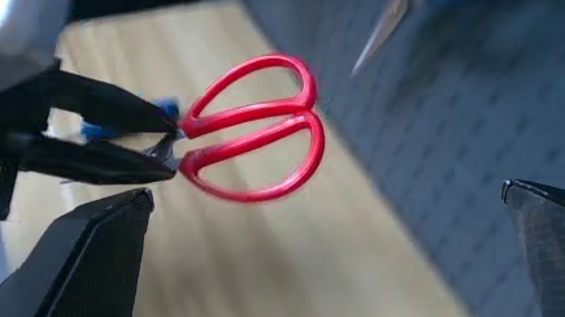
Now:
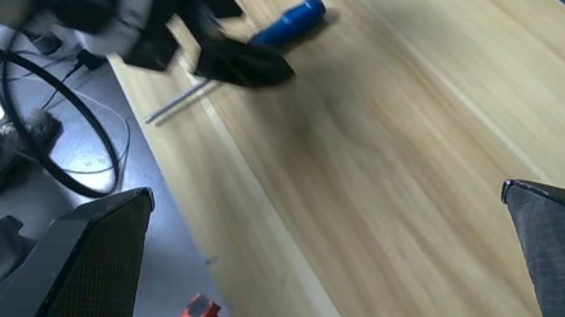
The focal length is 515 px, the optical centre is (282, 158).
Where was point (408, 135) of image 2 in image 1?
[212, 220]
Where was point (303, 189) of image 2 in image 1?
hidden
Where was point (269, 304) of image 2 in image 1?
out of view
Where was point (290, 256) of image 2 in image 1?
hidden
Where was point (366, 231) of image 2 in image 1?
[158, 288]
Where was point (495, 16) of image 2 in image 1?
[302, 148]
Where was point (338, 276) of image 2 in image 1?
out of view
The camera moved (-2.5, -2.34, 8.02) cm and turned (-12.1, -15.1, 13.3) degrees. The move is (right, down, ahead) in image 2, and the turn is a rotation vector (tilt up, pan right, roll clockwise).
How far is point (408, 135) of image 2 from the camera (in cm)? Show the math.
Match in image 1: (212, 220)
Lens distortion: small
Without the rotation = (212, 220) rotated by (12.1, 15.1, -13.3) degrees = (351, 110)
Parallax in x = 351 − 408 = -57 px
Pixels from centre = 351 − 282 = 69 px
Depth = (focal length × move right − pixels from centre × move ahead) / parallax = (515 × (-2.5) − 69 × 8.02) / (-57) = (-1287.5 − 553.38) / (-57) = -1840.88 / (-57) = 32.3 cm
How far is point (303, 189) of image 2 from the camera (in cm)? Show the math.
Match in image 1: hidden, so can't triangulate
Estimated depth ≈ 32.3 cm
